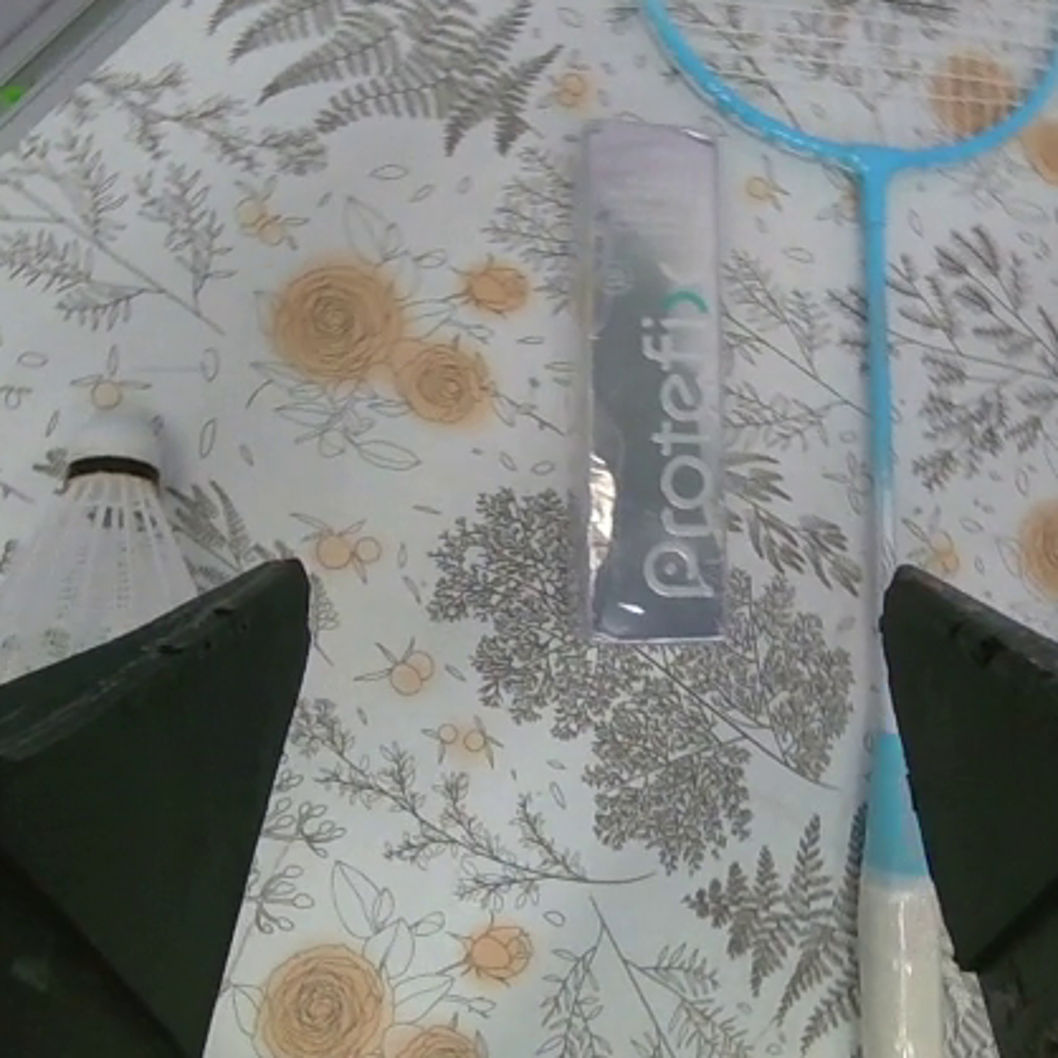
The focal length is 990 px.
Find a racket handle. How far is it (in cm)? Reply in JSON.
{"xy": [897, 912], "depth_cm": 31.8}
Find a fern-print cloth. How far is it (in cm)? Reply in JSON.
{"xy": [284, 229], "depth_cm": 33.6}
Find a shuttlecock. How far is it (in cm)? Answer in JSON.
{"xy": [99, 570], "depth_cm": 28.1}
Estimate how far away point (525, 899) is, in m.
0.319
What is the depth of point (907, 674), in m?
0.135
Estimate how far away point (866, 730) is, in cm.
34.7
